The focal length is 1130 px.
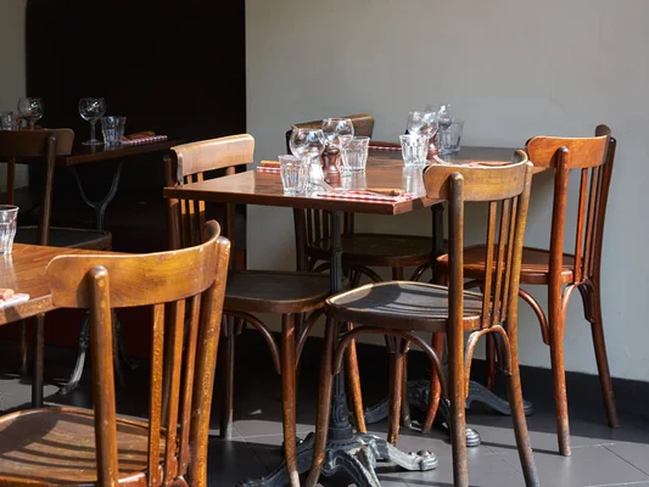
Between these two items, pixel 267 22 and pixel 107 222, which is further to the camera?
pixel 107 222

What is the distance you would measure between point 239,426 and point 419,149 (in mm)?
1103

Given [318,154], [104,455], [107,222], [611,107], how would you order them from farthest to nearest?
[107,222] → [611,107] → [318,154] → [104,455]

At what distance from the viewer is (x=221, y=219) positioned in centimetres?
531

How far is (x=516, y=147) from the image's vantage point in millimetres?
4089

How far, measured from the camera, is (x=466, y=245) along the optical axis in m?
4.19

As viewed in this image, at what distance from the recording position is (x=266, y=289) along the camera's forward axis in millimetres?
3259

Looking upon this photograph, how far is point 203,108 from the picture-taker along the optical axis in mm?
5630

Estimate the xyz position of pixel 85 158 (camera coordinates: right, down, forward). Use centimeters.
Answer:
(-89, -31, 418)

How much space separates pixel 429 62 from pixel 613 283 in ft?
3.44

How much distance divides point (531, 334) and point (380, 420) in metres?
0.70

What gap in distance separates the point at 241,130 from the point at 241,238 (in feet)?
2.03

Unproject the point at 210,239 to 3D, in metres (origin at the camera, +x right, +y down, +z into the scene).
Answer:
(-0.20, -0.01, 2.00)

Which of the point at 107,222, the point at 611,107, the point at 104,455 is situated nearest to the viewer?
the point at 104,455

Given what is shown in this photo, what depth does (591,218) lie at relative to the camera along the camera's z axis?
364cm

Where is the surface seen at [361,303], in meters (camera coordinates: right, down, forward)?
(0.10, 0.16, 3.04)

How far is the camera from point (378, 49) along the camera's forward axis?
14.0 feet

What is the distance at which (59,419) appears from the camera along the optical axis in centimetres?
229

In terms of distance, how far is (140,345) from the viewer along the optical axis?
462cm

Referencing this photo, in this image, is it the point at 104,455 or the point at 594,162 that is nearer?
the point at 104,455

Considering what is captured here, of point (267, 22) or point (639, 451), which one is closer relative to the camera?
point (639, 451)

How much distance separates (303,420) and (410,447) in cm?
42

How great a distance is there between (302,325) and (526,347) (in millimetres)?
1141
